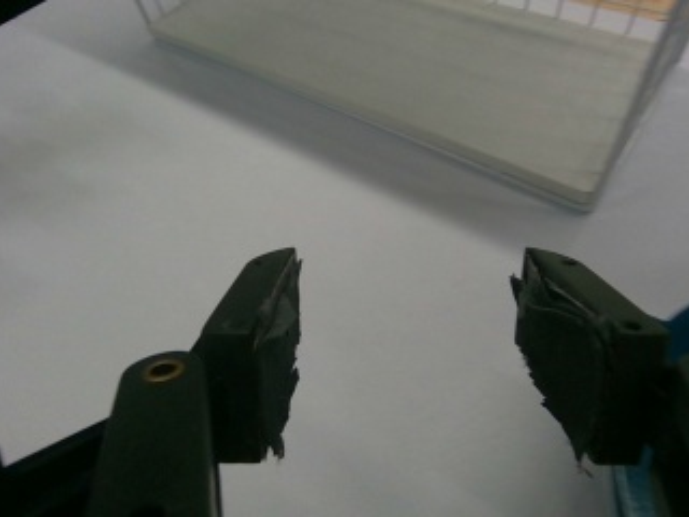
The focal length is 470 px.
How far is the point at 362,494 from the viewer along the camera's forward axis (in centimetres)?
19.6

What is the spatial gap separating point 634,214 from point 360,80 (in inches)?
7.72

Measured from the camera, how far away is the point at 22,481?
0.06m

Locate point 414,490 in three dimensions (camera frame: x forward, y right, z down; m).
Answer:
(0.193, 0.029, 0.097)

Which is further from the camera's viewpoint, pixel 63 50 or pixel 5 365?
pixel 63 50

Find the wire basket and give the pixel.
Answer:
(431, 74)

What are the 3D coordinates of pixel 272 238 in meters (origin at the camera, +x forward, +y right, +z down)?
(0.280, -0.042, -0.012)

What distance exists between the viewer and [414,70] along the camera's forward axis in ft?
1.07

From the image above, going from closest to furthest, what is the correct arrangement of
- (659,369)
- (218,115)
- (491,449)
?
(659,369) → (491,449) → (218,115)

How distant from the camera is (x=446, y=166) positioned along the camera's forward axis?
0.29m

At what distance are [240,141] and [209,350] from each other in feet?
0.93

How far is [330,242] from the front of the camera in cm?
27.1

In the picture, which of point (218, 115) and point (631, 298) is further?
point (218, 115)

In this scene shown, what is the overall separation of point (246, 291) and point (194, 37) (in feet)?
1.23

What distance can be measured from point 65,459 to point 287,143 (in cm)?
28.0

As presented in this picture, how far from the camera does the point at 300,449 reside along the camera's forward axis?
21.1 cm

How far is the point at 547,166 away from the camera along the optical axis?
10.22 inches

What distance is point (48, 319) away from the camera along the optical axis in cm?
27.1
